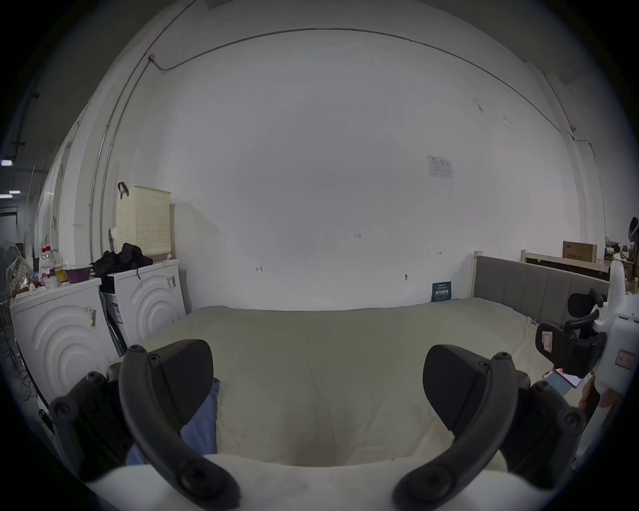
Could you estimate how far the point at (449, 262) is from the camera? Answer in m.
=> 1.184 metres.
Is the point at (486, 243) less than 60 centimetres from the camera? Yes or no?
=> No.
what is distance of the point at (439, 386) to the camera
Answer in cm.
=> 6.1 centimetres.
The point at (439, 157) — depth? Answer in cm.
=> 110.2 centimetres.
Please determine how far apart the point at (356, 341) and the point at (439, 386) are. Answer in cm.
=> 77.4 centimetres.
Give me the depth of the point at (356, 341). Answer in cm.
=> 76.1 centimetres.
